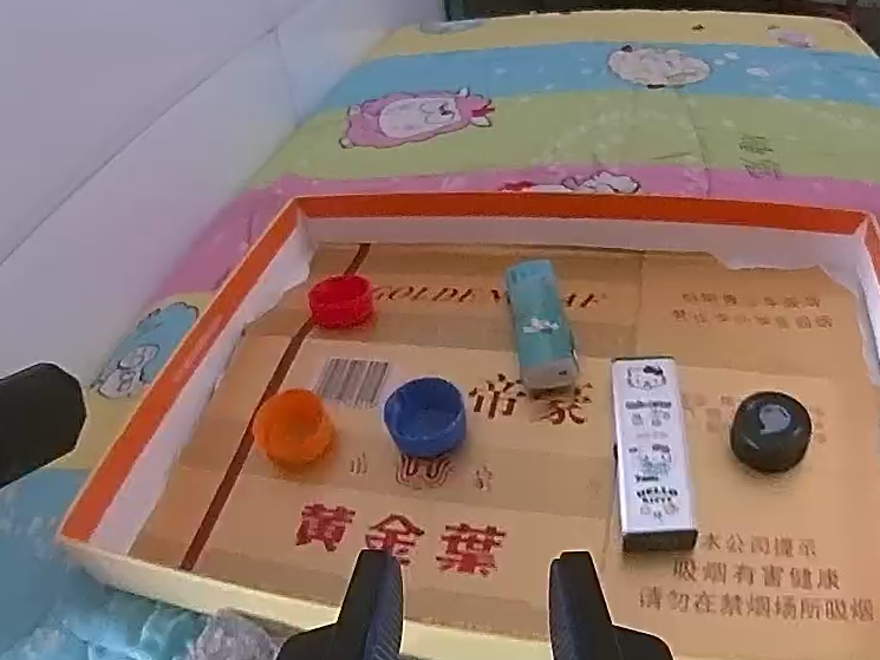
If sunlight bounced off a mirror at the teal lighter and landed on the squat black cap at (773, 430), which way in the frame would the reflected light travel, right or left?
right

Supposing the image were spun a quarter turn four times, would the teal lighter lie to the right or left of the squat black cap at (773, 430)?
left

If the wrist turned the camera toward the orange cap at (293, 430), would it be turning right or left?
left

